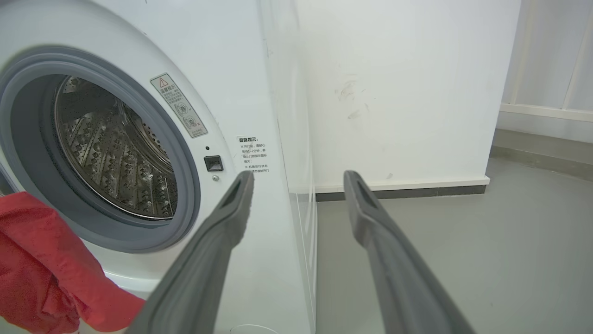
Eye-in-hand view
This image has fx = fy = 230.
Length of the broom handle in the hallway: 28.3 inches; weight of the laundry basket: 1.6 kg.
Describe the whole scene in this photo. A white front-loading washing machine stands on the left with its drum open to view, and a red cloth is in front of it at the lower left. Two dark gripper fingers reach in from the bottom of the picture. Behind them are a smooth grey floor and a white wall with a few faint marks.
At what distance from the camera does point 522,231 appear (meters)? 0.728 m
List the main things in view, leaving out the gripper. Washing machine, red cloth, white wall, grey floor
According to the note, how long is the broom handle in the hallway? 28.3 inches
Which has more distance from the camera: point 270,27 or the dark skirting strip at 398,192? the dark skirting strip at 398,192
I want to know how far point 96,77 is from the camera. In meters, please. 0.274 m
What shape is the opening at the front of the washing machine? The opening is round.
